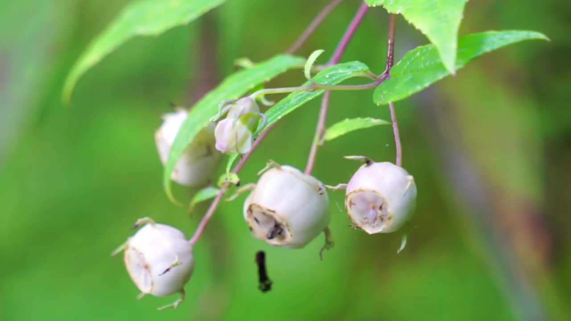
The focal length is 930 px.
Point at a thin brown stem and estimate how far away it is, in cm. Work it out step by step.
Pixel: (391, 104)
Opposite edges: (389, 14), (397, 165)
Span in pixels = sqrt((397 - 389)^2 + (165 - 14)^2) = 151 px
True span: about 2.1 cm
Depth = focal length * true span / span in pixels = 930 * 2.1 / 151 = 12.9 cm
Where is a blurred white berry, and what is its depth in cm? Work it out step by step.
Pixel: (158, 260)
Opposite edges: (140, 220), (179, 303)
Span in pixels = sqrt((179 - 140)^2 + (303 - 220)^2) = 92 px
True span: about 1.4 cm
Depth = focal length * true span / span in pixels = 930 * 1.4 / 92 = 14.2 cm
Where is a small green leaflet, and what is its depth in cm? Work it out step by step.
Pixel: (432, 68)
Opposite edges: (373, 95), (540, 34)
Span in pixels = sqrt((540 - 373)^2 + (95 - 34)^2) = 178 px
True span: about 2.3 cm
Depth = focal length * true span / span in pixels = 930 * 2.3 / 178 = 12.0 cm
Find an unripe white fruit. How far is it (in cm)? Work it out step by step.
Pixel: (287, 207)
Opposite edges: (244, 208), (328, 207)
Span in pixels = sqrt((328 - 244)^2 + (208 - 207)^2) = 84 px
True span: about 1.2 cm
Depth = focal length * true span / span in pixels = 930 * 1.2 / 84 = 13.3 cm
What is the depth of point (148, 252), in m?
0.14
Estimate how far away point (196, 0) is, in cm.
16.2
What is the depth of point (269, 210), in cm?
12.8
